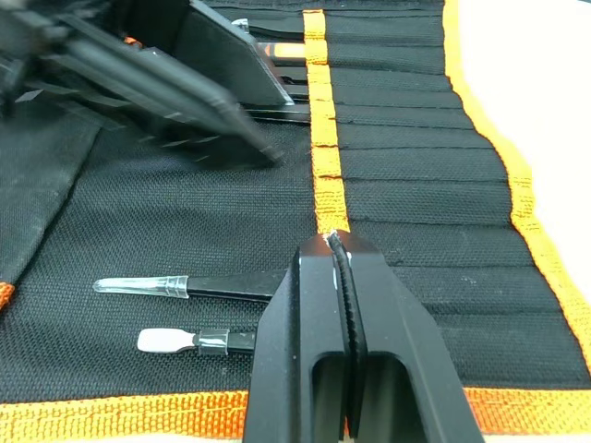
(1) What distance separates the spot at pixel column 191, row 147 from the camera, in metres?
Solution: 0.129 metres.
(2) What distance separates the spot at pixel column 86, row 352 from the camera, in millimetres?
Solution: 97 millimetres from the camera.
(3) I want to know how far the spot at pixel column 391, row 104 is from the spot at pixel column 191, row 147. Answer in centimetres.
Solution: I get 8.9 centimetres.
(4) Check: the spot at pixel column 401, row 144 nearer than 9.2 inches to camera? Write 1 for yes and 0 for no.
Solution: 1
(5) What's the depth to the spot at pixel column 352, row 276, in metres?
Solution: Its depth is about 0.072 metres.
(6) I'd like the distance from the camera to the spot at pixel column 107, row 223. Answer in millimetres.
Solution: The depth is 120 millimetres.
